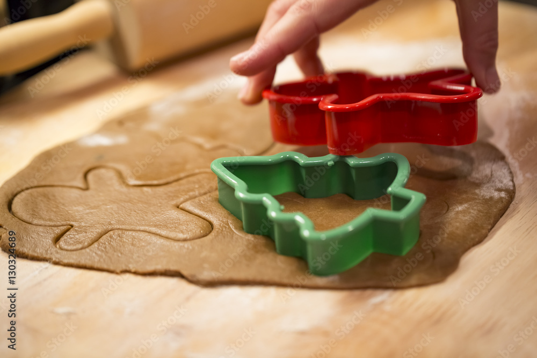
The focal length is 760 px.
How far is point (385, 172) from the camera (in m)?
0.311
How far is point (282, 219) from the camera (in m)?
0.280
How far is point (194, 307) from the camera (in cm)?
27.6
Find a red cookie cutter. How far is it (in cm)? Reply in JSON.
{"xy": [376, 110], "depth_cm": 32.6}
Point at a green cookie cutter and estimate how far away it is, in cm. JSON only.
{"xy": [322, 182], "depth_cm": 31.6}
